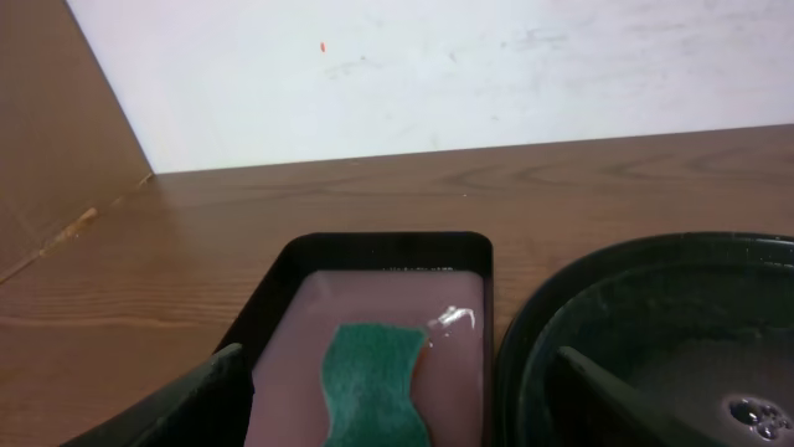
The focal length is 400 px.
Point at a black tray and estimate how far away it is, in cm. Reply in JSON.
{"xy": [372, 248], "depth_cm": 37.8}
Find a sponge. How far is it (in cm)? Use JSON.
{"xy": [372, 380], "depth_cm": 25.1}
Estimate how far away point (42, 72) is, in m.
0.521
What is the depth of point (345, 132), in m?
0.609
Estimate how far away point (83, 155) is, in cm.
57.2
